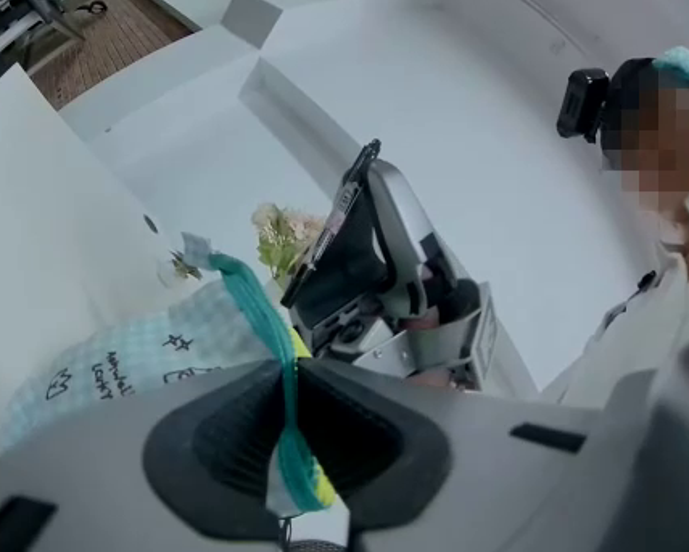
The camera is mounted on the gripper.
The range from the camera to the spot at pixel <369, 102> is 82.1 cm.
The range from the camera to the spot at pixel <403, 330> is 17.5 cm.
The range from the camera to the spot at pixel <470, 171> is 84.4 cm.
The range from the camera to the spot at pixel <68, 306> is 14.7 cm.
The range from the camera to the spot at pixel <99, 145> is 55.1 cm.
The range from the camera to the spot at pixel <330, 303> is 18.4 cm.
